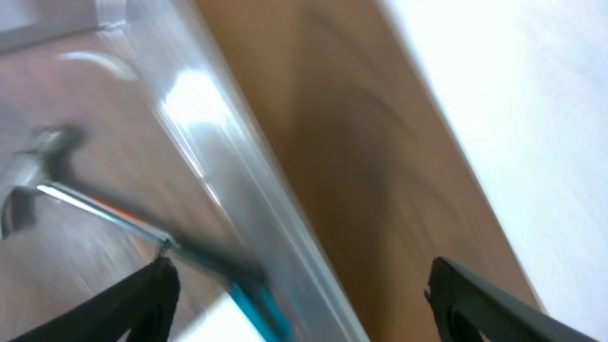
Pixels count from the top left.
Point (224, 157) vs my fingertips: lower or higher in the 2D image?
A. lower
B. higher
B
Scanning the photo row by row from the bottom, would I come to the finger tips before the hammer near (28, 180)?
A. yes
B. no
A
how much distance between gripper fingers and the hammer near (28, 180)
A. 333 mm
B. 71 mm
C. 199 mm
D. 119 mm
C
